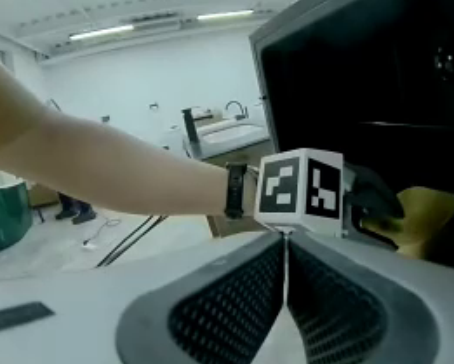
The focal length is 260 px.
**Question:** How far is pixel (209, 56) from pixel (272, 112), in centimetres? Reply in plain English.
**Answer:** The distance from pixel (209, 56) to pixel (272, 112) is 493.1 centimetres.

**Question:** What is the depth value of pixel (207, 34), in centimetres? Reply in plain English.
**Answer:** The estimated depth of pixel (207, 34) from the camera is 462.4 centimetres.

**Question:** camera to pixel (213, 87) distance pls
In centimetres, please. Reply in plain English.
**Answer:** The z-distance from the camera to pixel (213, 87) is 499.8 centimetres.

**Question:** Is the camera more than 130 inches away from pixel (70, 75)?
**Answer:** yes

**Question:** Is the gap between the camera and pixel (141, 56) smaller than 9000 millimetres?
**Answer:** yes

